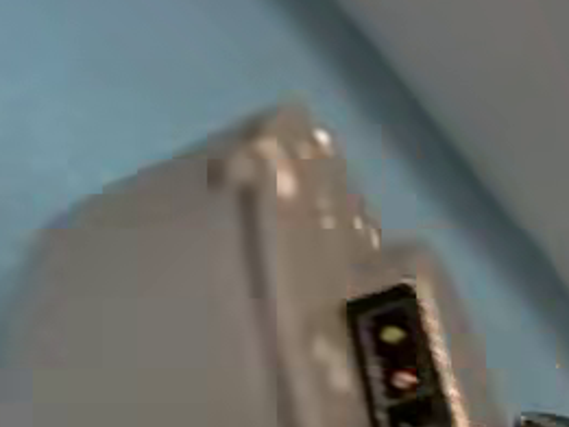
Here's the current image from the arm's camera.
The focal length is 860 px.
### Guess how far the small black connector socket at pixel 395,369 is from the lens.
0.081 m

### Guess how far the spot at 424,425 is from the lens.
0.078 m

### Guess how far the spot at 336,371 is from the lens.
0.075 m

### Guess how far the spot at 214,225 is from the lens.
0.078 m

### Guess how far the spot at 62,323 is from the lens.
0.077 m

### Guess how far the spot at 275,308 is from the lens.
0.071 m

